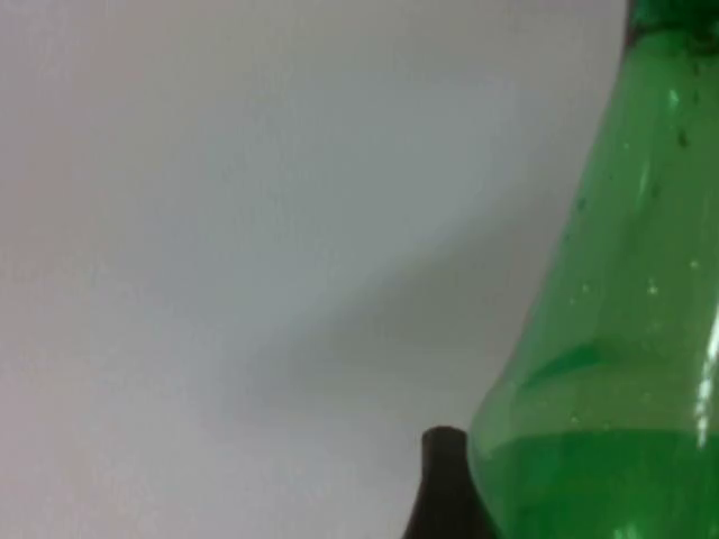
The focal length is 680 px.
How far back from the lens is the spot at (x=125, y=142) in inches? Digits only.
=> 6.7
In this picture, how far from the camera is the spot at (x=98, y=58) in inches? Digits only.
=> 6.6
Camera distance of the spot at (x=437, y=44) in inches? Digits only.
=> 6.8
Is the spot at (x=339, y=19) more distant from the camera than 10 inches? (Y/N)
=> N
How far back from the lens is the spot at (x=223, y=316) in inches? Digits only.
=> 7.0
At what distance from the camera does the spot at (x=230, y=450) appear in inches? Digits only.
=> 7.2
Checking: how far is the spot at (x=443, y=98) from my camera right now in inches? Digits only.
=> 6.9
